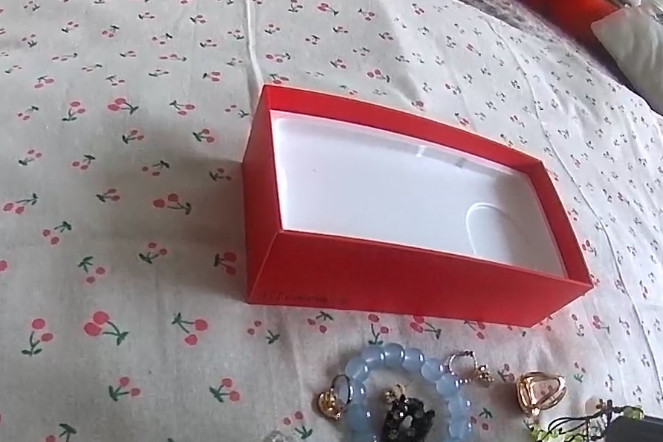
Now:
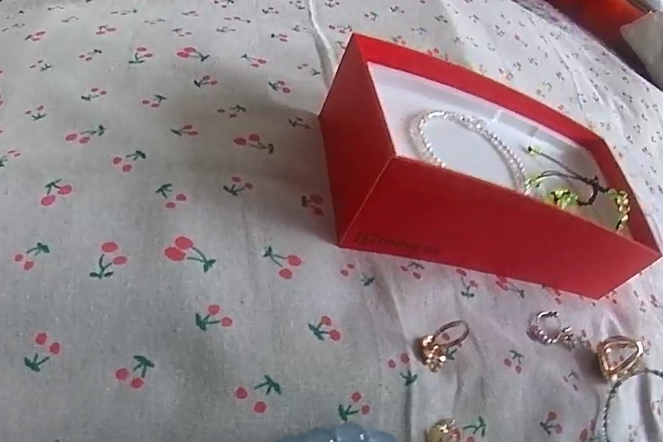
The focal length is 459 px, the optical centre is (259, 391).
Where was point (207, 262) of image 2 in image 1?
[120, 335]
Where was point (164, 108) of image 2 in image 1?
[92, 170]
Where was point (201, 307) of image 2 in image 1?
[113, 379]
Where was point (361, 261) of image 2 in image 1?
[269, 316]
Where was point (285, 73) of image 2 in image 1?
[211, 119]
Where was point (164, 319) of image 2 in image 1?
[83, 392]
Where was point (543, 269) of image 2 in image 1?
[463, 307]
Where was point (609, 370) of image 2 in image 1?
[528, 404]
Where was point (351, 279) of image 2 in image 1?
[257, 338]
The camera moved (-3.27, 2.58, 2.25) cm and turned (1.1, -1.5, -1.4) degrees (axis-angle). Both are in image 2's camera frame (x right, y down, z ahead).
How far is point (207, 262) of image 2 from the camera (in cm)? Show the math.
Same point in image 1: (120, 335)
Lens distortion: small
Corrected for the turn = (120, 335) rotated by (-1.1, 1.5, 1.4) degrees = (135, 341)
Disparity in y = 341 - 262 = 79 px
Pixels from centre = 341 - 391 = -50 px
Depth = (focal length * move down - pixels from centre * move ahead) / disparity = (459 * 2.58 - (-50) * 2.25) / 79 = (1184.22 - (-112.5)) / 79 = 1296.72 / 79 = 16.4 cm
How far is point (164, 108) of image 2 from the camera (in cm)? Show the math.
Same point in image 1: (92, 170)
Lens distortion: too large to triangulate
Depth ~ 19.4 cm
